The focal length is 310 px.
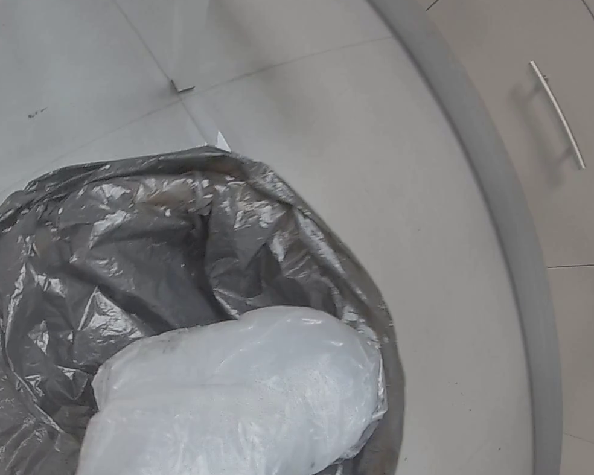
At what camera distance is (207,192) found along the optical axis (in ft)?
0.431

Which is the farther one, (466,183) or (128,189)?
(466,183)

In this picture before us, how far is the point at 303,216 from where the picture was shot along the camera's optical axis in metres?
0.141

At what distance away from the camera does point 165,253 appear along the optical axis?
5.51 inches

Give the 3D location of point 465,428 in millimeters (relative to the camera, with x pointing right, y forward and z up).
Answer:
(352, 534, -343)

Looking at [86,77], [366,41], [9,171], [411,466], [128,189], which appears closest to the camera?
[128,189]

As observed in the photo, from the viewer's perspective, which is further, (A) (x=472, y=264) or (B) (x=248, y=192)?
(A) (x=472, y=264)

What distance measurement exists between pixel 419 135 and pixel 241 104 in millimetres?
320

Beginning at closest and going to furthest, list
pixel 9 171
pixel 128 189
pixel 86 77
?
pixel 128 189 < pixel 9 171 < pixel 86 77

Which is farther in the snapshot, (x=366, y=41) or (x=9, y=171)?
(x=366, y=41)

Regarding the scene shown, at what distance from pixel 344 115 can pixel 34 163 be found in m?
0.449

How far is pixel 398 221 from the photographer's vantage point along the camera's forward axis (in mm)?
507

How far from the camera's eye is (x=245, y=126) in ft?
1.389

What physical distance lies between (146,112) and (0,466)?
0.408m

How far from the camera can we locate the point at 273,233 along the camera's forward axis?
14.0cm

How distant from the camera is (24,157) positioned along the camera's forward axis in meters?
0.292

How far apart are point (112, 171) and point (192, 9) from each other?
242 millimetres

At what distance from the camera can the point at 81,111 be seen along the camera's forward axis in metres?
0.333

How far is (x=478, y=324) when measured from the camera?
56.6cm

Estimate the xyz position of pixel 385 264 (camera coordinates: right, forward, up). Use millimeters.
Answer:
(134, 484, -38)

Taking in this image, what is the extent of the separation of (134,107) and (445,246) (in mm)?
528

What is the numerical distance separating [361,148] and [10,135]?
1.638 ft

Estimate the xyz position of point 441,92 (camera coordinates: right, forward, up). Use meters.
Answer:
(0.288, 0.595, 0.278)
